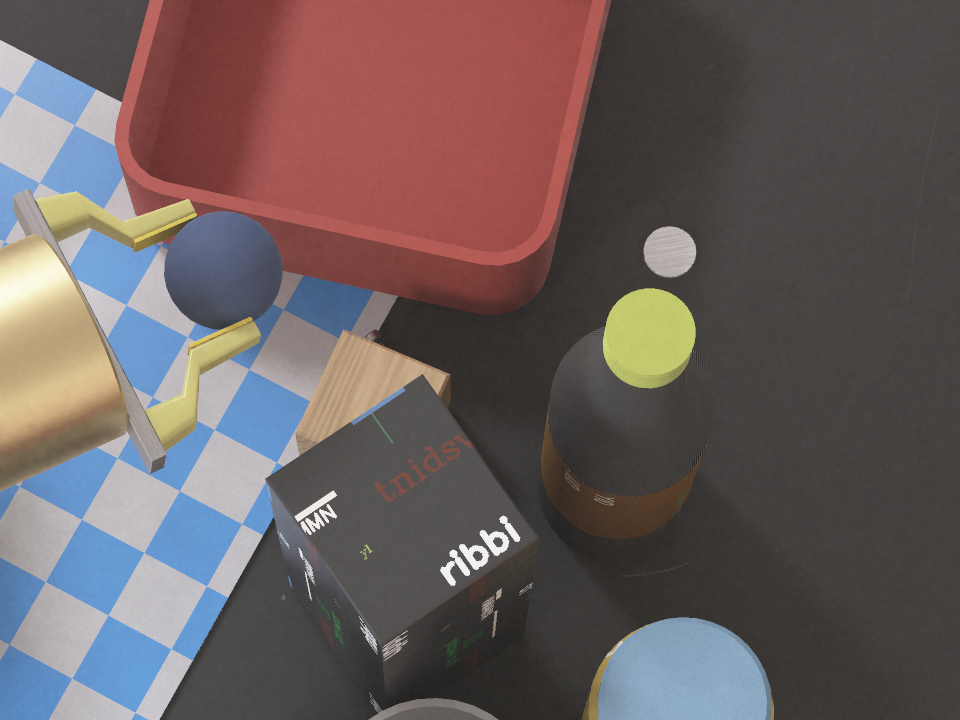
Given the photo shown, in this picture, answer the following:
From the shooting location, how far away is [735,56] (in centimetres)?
129.4

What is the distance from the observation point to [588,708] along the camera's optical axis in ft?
3.67

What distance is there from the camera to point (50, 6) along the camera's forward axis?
51.01 inches

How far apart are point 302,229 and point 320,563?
0.637ft

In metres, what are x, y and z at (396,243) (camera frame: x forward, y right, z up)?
(1.195, -0.032, 0.045)

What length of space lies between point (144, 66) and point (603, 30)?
19.6 cm

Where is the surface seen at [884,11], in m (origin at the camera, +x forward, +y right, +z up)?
(1.300, 0.171, 0.147)

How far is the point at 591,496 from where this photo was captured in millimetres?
1139

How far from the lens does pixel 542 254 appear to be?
121.2cm

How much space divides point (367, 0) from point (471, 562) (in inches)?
13.29

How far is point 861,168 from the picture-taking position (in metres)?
1.28

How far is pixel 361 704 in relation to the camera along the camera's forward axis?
1220mm

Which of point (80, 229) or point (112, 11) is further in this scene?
point (112, 11)

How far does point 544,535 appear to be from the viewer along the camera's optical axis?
1239mm

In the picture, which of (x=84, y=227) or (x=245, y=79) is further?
(x=245, y=79)

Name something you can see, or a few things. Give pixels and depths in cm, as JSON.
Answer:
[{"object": "coin", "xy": [669, 252], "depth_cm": 126.9}, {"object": "box", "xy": [405, 548], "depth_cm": 104.1}]

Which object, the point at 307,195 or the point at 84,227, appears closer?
the point at 84,227

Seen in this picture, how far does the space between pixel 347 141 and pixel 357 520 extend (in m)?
0.28
